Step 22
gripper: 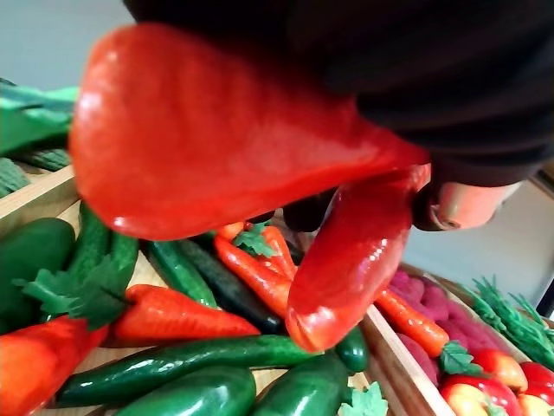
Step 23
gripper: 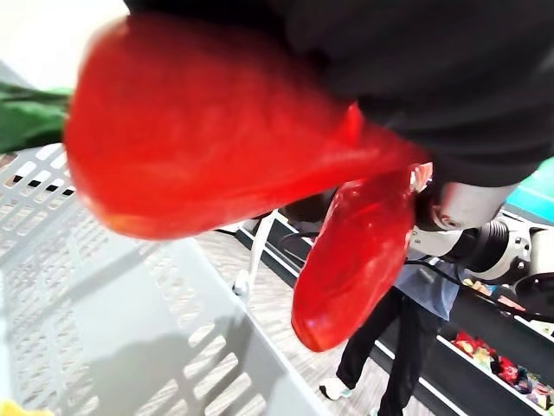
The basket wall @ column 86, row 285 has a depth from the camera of 207 mm.
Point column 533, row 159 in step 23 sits 60 mm from the camera.
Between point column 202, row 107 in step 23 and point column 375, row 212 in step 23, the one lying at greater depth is point column 375, row 212 in step 23.
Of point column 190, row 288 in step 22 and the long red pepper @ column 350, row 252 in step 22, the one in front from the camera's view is the long red pepper @ column 350, row 252 in step 22.
